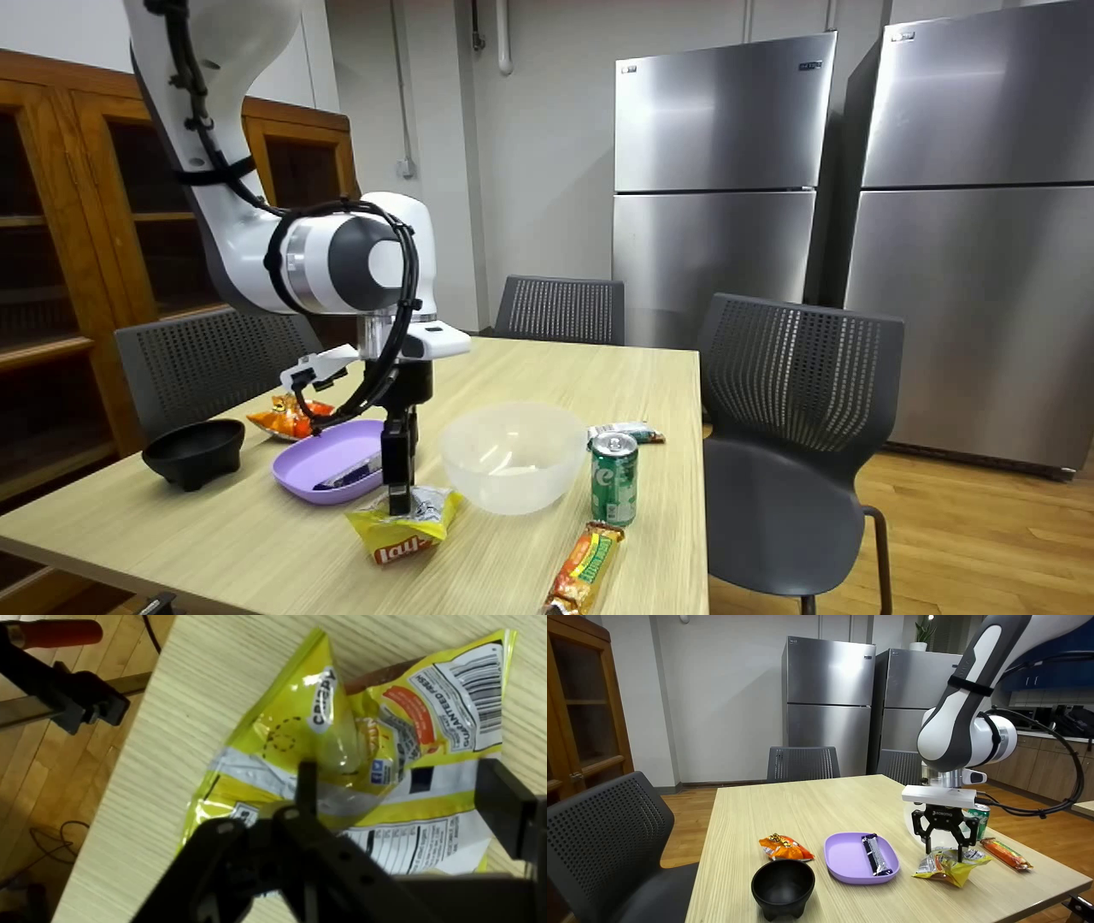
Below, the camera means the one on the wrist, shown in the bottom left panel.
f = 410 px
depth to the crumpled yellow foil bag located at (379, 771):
15.9 cm
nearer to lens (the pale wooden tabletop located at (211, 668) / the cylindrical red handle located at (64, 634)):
the pale wooden tabletop
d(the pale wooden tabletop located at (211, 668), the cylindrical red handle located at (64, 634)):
19.3 cm
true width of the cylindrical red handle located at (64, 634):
2.2 cm
